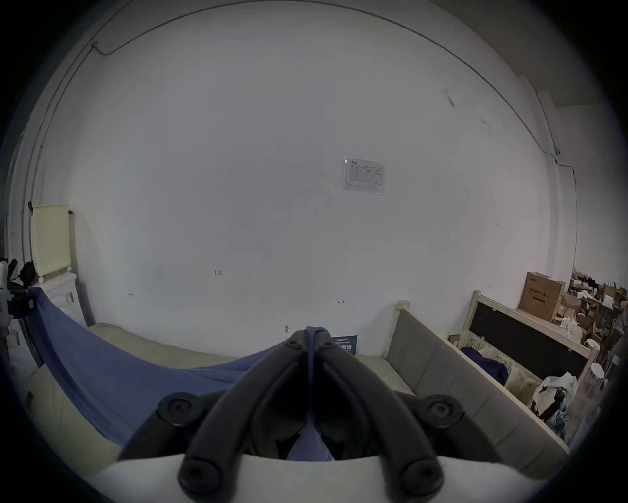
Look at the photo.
The actual distance between the spot at 255,228 and the spot at 441,344 is close to 36 inches.
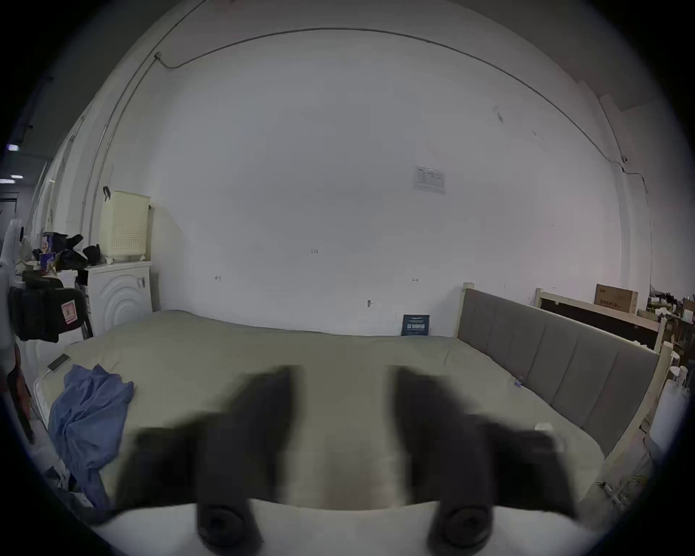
The actual distance between the spot at 451,326 and the spot at 312,208 is close to 45 inches.
